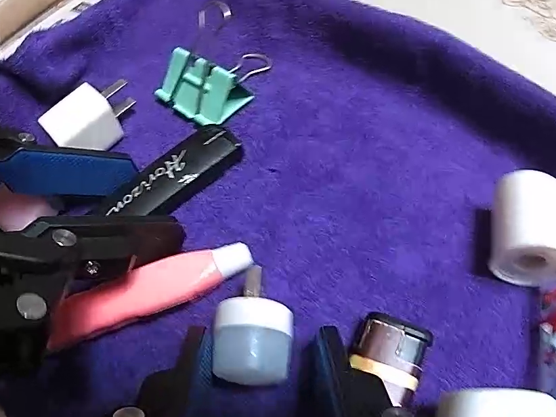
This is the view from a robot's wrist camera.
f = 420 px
If this image were projected onto a see-through screen, is the white tape roll on the right or left for viewers behind the screen?
left
Loading items starting from the right side of the image, is the brown cylinder near (390, 347) loaded before or after the white tape roll?
after
Suppose the robot is aiming for the brown cylinder near (390, 347) but is positioned above the pink tube by mistake. To fix this, should it move right or left?
right
If this photo were rotated 180 degrees, would the pink tube end up left of centre?
no
